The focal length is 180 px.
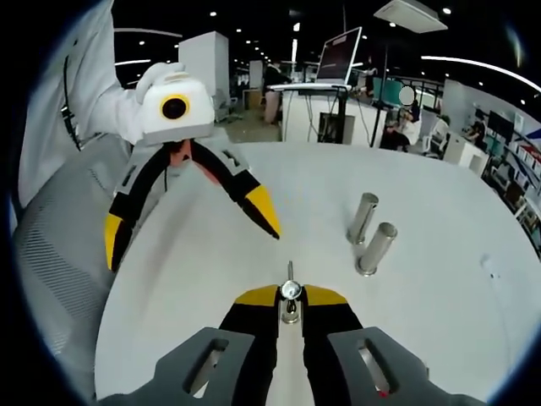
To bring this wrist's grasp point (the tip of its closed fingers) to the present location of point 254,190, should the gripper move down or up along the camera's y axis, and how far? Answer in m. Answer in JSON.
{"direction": "up", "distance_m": 0.077}

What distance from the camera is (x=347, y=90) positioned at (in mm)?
453

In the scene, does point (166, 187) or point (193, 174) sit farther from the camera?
point (193, 174)

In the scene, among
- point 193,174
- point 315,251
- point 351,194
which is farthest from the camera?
point 193,174

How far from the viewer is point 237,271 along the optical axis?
18.1 centimetres

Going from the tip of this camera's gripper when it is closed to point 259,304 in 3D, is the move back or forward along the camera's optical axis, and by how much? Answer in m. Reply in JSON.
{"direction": "back", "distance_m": 0.040}

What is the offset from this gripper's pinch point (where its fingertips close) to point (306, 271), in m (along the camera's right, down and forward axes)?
(0.023, 0.007, 0.057)

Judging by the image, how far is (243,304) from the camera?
0.275 ft

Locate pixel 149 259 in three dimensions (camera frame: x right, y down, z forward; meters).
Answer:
(-0.173, 0.068, 0.181)

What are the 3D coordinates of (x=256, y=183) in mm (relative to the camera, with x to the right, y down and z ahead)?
(-23, -21, 163)

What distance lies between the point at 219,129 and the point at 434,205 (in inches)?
15.92

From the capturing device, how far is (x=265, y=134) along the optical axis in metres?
2.82

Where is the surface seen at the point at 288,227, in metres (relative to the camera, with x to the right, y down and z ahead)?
(0.009, 0.027, 0.233)

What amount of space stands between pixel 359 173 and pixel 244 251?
286 millimetres

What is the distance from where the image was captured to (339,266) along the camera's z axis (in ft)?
0.61

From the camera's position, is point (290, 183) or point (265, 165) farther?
point (265, 165)

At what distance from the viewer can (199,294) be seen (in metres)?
0.16

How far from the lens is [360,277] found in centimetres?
17.3

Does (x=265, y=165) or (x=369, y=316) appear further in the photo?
(x=265, y=165)

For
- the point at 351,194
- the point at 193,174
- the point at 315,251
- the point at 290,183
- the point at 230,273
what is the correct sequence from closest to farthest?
the point at 230,273, the point at 315,251, the point at 351,194, the point at 290,183, the point at 193,174

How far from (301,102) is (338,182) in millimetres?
1761

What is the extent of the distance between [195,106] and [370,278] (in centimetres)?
24.5

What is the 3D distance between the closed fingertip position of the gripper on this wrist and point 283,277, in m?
0.05

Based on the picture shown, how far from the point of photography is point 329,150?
0.45 metres

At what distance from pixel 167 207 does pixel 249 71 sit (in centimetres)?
508.6

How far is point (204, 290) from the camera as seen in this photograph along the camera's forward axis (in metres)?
0.16

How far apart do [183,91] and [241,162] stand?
0.294ft
